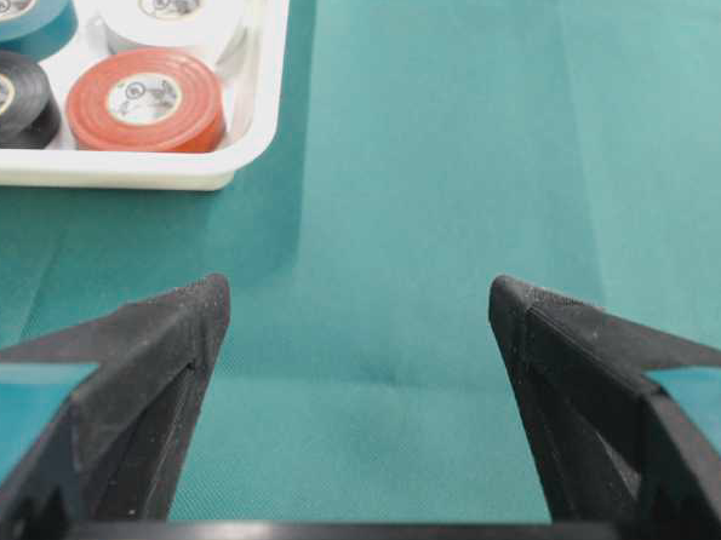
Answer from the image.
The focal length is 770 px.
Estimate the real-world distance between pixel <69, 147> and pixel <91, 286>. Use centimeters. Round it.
9 cm

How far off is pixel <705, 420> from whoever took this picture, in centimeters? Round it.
9 cm

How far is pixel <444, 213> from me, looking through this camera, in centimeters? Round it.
36 cm

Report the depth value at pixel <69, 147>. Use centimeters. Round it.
37 cm

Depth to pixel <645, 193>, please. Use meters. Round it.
0.38 m

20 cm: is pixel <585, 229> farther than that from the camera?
yes

